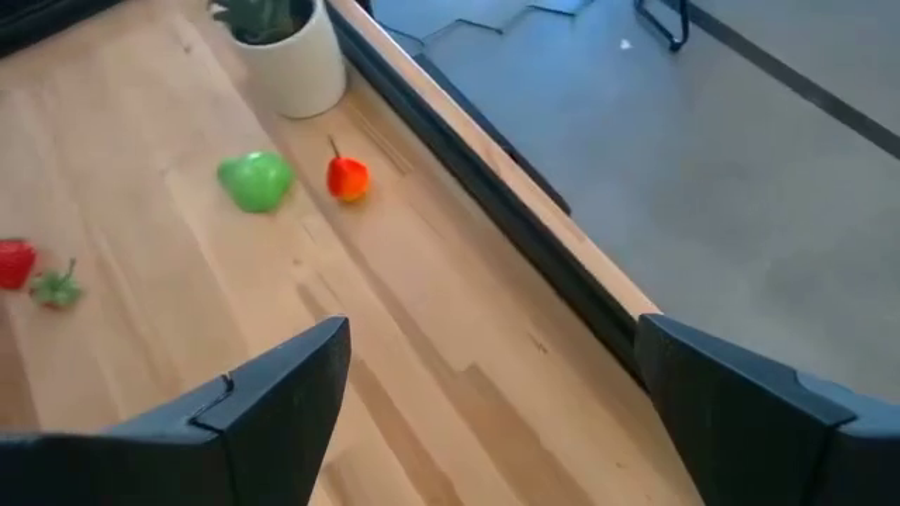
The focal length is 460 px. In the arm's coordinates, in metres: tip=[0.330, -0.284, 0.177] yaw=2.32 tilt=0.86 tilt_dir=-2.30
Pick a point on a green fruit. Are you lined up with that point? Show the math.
Green fruit: at (255, 174)
Going straight down, the gripper lands at: (508, 430)
Error right in the image ≈ -0.180 m
Error up in the image ≈ 0.175 m
Image right, in the arm's axes = (cos(yaw), sin(yaw)) = (cos(2.32), sin(2.32)) = (-0.681, 0.732)
Image up, in the arm's axes = (-sin(yaw), cos(yaw)) = (-0.732, -0.681)
Move = error right × image right + error up × image up = -0.180 × (-0.681, 0.732) + 0.175 × (-0.732, -0.681) = (-0.006, -0.251) m
Goal = tip + move = (0.330, -0.284) + (-0.006, -0.251) = (0.324, -0.535) m
Distance to move = √((-0.006)² + (-0.251)²) = 0.251 m
Lined up (within 0.02 m)? 0.251 ≥ 0.02, so no
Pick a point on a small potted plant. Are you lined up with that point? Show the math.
Small potted plant: at (283, 33)
Going straight down, the gripper lands at: (508, 430)
Error right in the image ≈ -0.153 m
Error up in the image ≈ 0.267 m
Image right, in the arm's axes = (cos(yaw), sin(yaw)) = (cos(2.32), sin(2.32)) = (-0.681, 0.732)
Image up, in the arm's axes = (-sin(yaw), cos(yaw)) = (-0.732, -0.681)
Move = error right × image right + error up × image up = -0.153 × (-0.681, 0.732) + 0.267 × (-0.732, -0.681) = (-0.091, -0.294) m
Goal = tip + move = (0.330, -0.284) + (-0.091, -0.294) = (0.239, -0.578) m
Distance to move = √((-0.091)² + (-0.294)²) = 0.308 m
Lined up (within 0.02 m)? 0.308 ≥ 0.02, so no
